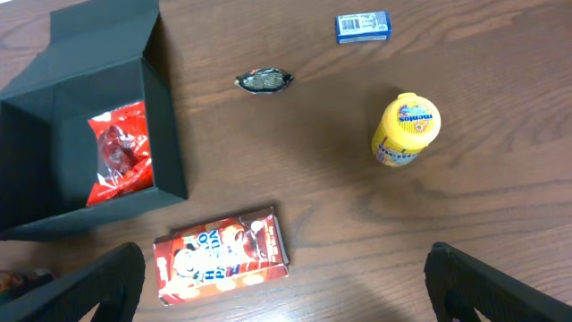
Can I get the width of the yellow bottle at <409, 125> in millimeters?
54

Depth reading at the yellow bottle at <409, 125> in millimeters?
290

